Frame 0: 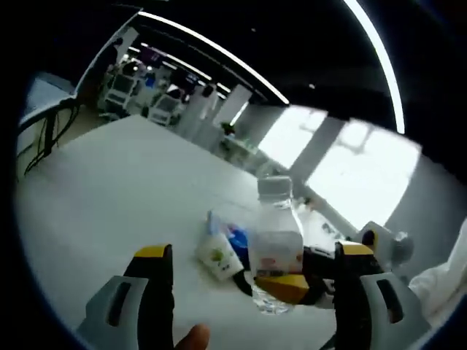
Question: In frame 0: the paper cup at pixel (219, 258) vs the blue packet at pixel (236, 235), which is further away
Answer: The blue packet is the more distant one.

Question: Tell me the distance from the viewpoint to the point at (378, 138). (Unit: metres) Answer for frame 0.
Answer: Maybe 2.0 metres.

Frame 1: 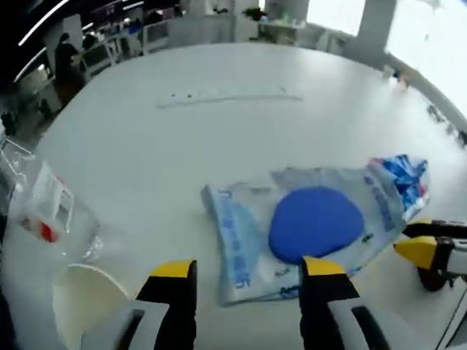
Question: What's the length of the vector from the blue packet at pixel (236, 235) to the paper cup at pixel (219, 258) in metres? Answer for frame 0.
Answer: Around 0.1 metres, point to point.

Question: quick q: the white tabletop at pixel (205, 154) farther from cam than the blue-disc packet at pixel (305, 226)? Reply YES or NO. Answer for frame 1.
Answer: YES.

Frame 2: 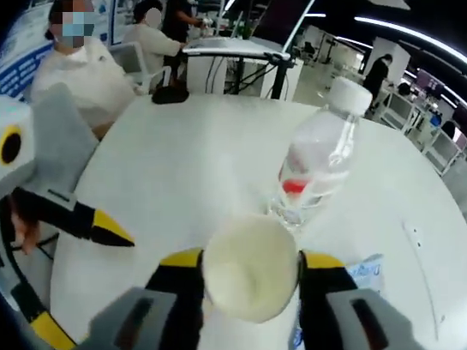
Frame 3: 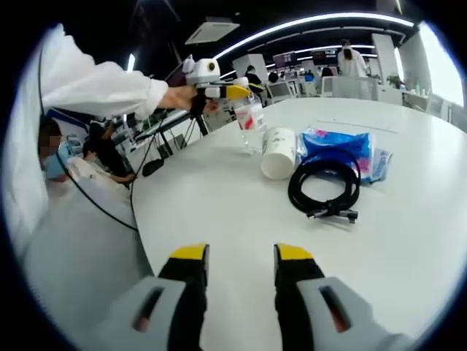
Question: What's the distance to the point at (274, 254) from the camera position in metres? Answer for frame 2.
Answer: Depth: 0.1 metres.

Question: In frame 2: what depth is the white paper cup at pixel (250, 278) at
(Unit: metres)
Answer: Its depth is about 0.1 metres.

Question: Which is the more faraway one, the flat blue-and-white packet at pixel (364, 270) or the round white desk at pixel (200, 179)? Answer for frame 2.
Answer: That would be the round white desk.

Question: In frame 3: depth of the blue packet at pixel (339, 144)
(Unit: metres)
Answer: That's 0.2 metres.

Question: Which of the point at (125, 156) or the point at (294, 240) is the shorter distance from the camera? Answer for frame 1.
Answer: The point at (294, 240), it seems.

